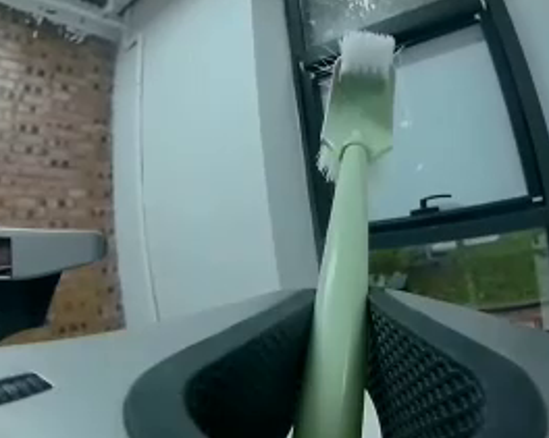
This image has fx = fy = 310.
the point at x=63, y=115 to the point at x=169, y=181 straight line (feet): 3.2
foreground pick, the point at x=169, y=181 vs the point at x=269, y=154: point at x=269, y=154
more distant: the point at x=414, y=194 or the point at x=63, y=115: point at x=63, y=115
camera-to-point at x=437, y=283 distance (feet): 4.0
the point at x=123, y=202 camera range (feet): 6.9
3D dist the point at x=414, y=194 to the point at x=437, y=283 (feet): 1.3
